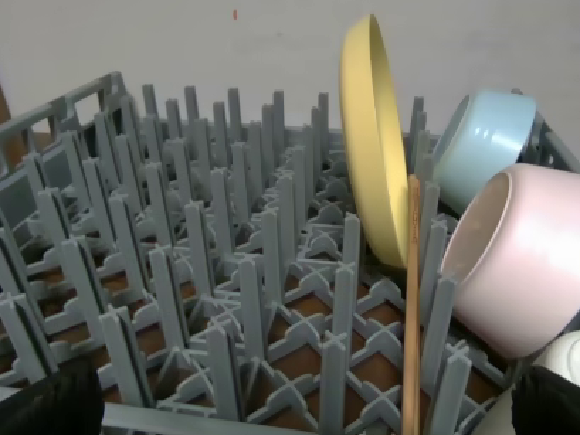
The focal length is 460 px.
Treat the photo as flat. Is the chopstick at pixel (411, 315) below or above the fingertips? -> above
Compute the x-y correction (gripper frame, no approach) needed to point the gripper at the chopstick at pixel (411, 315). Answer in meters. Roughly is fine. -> right by 0.06 m; down by 0.10 m
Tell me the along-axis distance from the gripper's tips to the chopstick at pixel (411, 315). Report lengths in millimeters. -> approx. 156 mm
